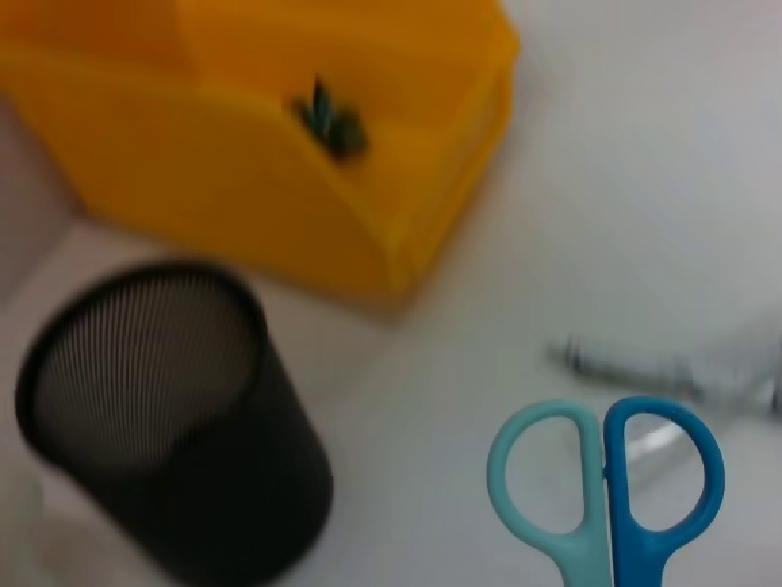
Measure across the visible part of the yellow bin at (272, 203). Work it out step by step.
True size ~ 22.2 cm
Opposite edges: (50, 155), (493, 155)
Apparent size = 493 - 50 = 443 px
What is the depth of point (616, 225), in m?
0.408
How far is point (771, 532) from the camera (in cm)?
31.0
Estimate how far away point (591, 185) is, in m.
0.425
